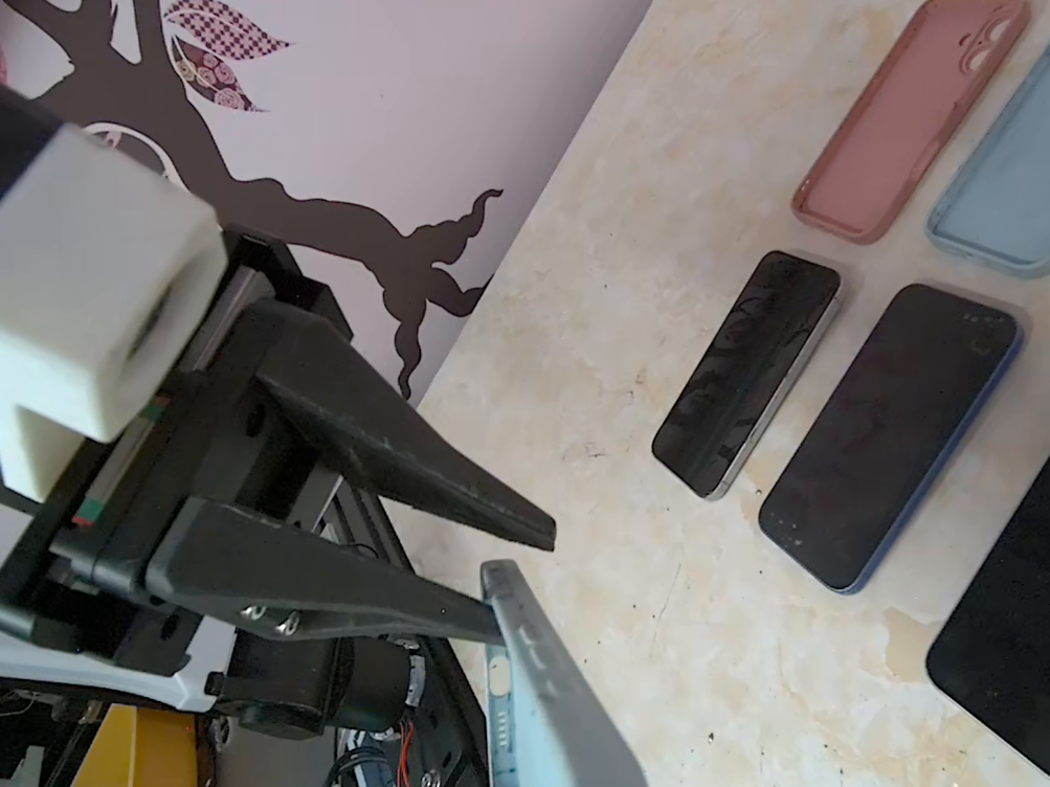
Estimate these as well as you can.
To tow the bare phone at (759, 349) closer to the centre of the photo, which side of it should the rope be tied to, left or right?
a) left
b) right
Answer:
a) left
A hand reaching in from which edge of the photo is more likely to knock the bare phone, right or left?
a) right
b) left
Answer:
a) right
